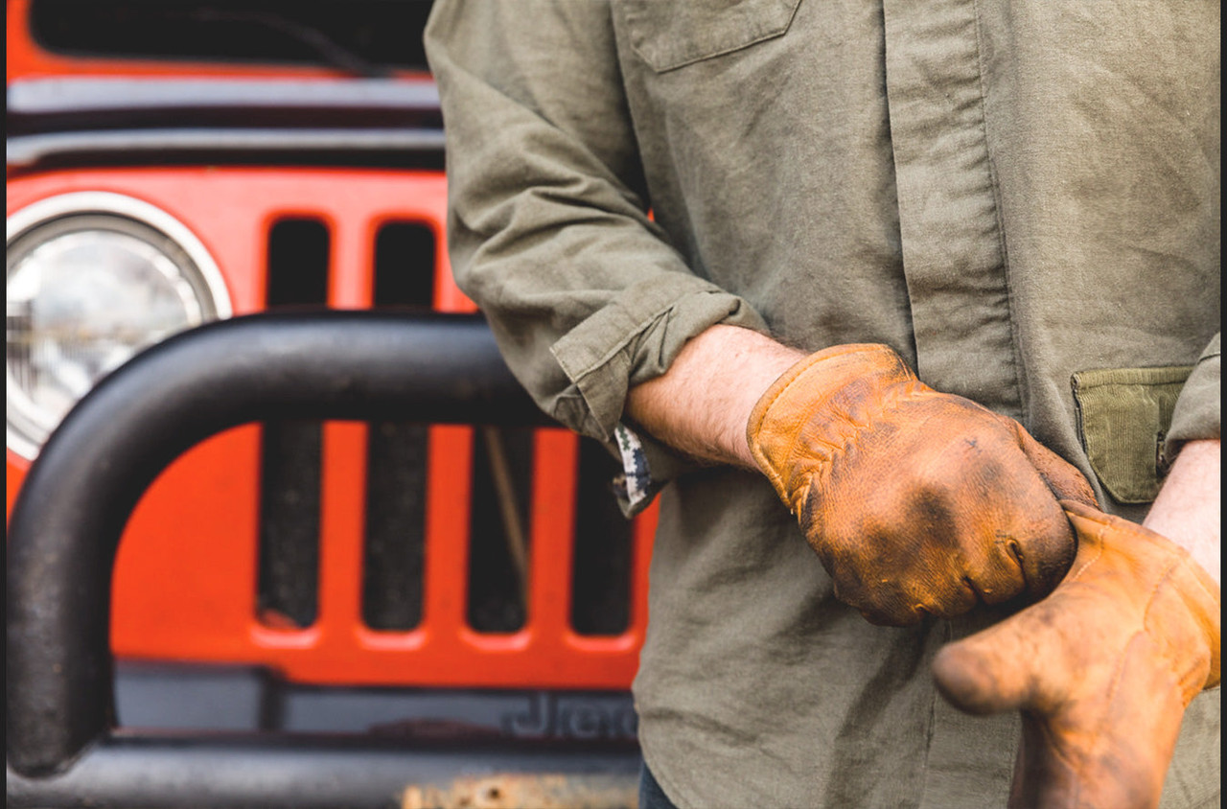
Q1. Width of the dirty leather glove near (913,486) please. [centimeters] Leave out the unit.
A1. 11.1

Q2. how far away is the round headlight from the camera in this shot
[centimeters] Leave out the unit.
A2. 100.5

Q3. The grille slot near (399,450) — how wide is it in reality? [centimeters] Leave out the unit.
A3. 4.5

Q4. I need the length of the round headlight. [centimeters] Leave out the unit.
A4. 20.6

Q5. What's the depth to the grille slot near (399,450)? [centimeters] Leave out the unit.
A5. 109.9

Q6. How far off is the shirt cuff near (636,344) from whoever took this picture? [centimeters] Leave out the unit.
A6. 73.8

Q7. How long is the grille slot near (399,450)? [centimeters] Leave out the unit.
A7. 32.9

